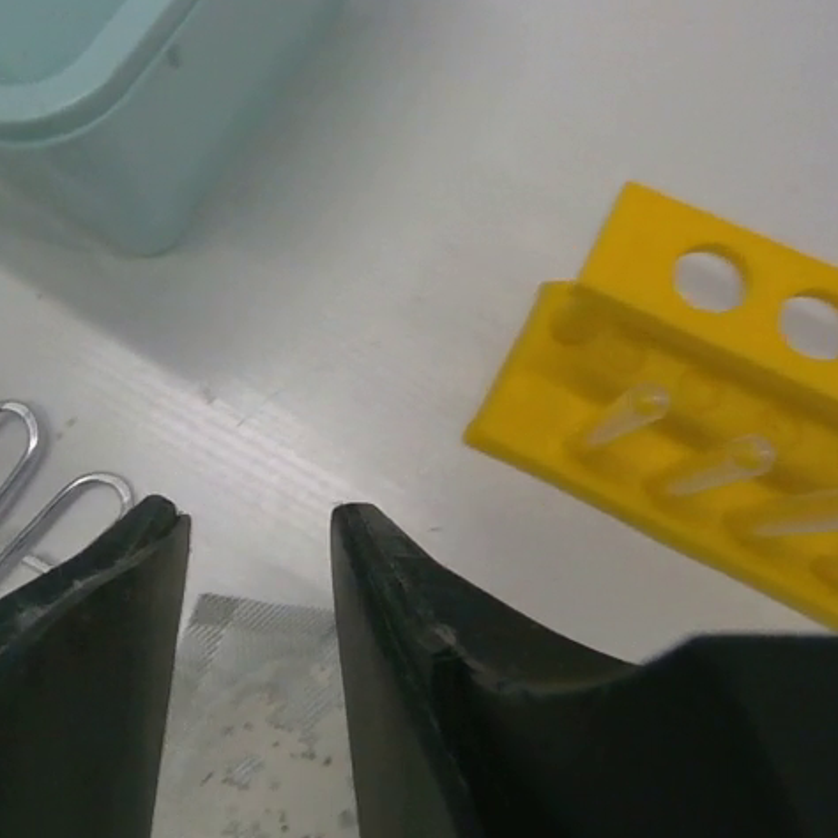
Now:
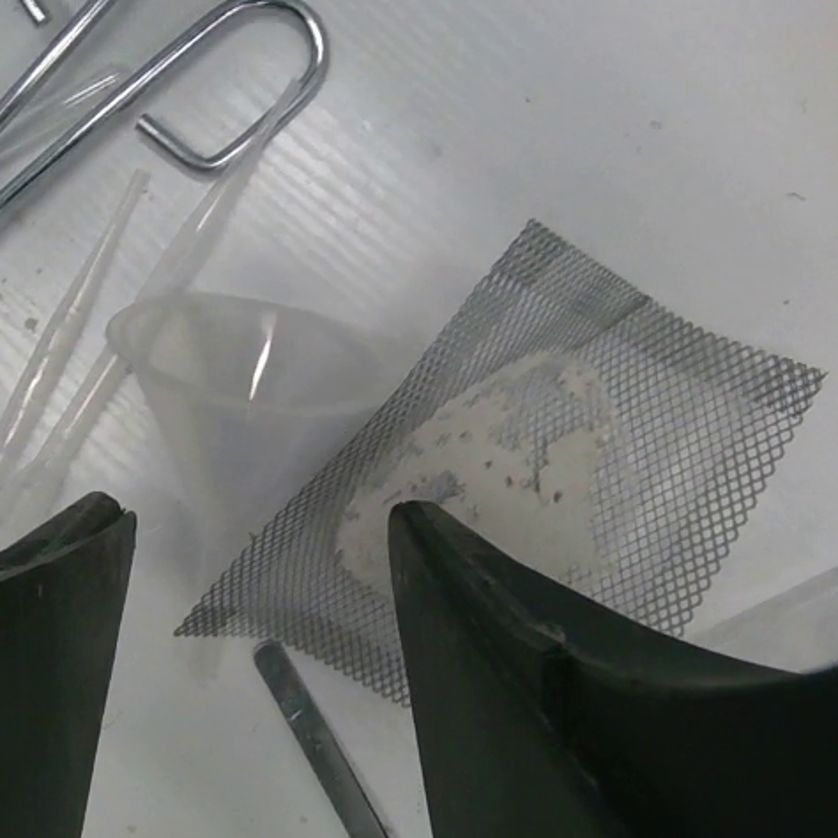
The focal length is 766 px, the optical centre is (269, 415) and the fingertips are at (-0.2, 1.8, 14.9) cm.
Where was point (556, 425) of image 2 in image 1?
[317, 709]
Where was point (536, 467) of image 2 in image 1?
[310, 743]
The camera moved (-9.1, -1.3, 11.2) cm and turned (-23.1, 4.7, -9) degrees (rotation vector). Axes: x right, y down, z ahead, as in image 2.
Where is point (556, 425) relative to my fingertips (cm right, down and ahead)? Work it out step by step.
In image 1: (317, 709)
Lens distortion: small
Without the rotation = (317, 709) rotated by (23.1, -4.7, 9) degrees = (232, 387)
Disparity in x = 232 - 556 = -324 px
Pixels from centre = 232 - 269 = -37 px
Depth = (focal length * move right - pixels from centre * move ahead) / disparity = (766 * (-9.1) - (-37) * 11.2) / (-324) = (-6970.6 - (-414.4)) / (-324) = -6556.2 / (-324) = 20.2 cm
Right of the camera = (x - centre x) * depth / focal length = (556 - 269) * 20.2 / 766 = 7.6 cm
Down from the camera = (y - centre y) * depth / focal length = (425 - 415) * 20.2 / 766 = 0.3 cm
From the fingertips = (right, down, depth) - fingertips = (7.6, 0.3, 20.2) - (-0.2, 1.8, 14.9) = (7.8, -1.5, 5.3) cm
If I closed now, would that point be between the fingertips? no
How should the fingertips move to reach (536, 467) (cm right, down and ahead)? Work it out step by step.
In image 1: (310, 743)
Lens distortion: small
Without the rotation = (310, 743) rotated by (23.1, -4.7, 9) degrees = (221, 415)
Disparity in x = 221 - 536 = -315 px
Pixels from centre = 221 - 269 = -48 px
Depth = (focal length * move right - pixels from centre * move ahead) / disparity = (766 * (-9.1) - (-48) * 11.2) / (-315) = (-6970.6 - (-537.6)) / (-315) = -6433 / (-315) = 20.4 cm
Right of the camera = (x - centre x) * depth / focal length = (536 - 269) * 20.4 / 766 = 7.1 cm
Down from the camera = (y - centre y) * depth / focal length = (467 - 415) * 20.4 / 766 = 1.4 cm
From the fingertips = (right, down, depth) - fingertips = (7.1, 1.4, 20.4) - (-0.2, 1.8, 14.9) = (7.3, -0.4, 5.5) cm
If I closed now, would that point be between the fingertips? no
